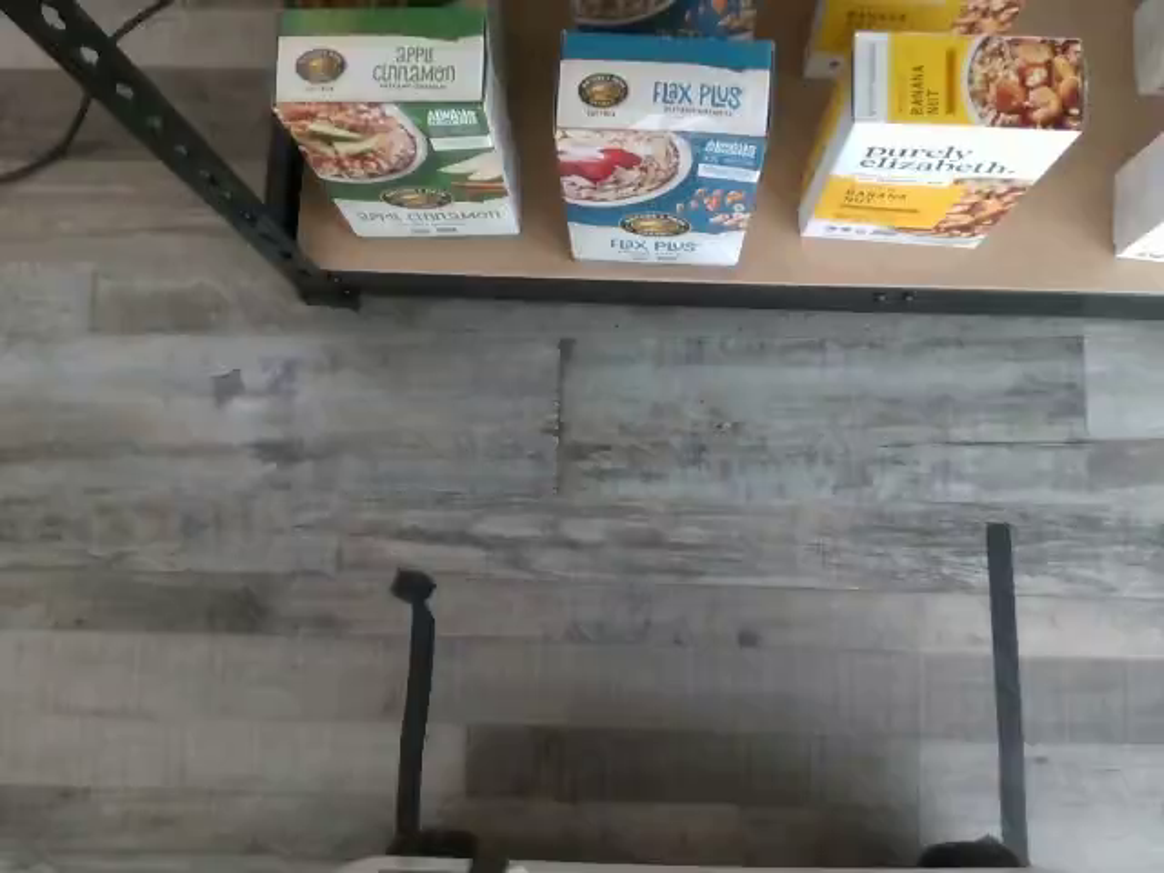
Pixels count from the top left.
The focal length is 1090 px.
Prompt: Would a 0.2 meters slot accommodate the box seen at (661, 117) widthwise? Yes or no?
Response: yes

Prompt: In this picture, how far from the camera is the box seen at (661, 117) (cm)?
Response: 63.6 centimeters

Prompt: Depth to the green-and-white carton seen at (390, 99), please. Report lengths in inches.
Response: 25.4 inches

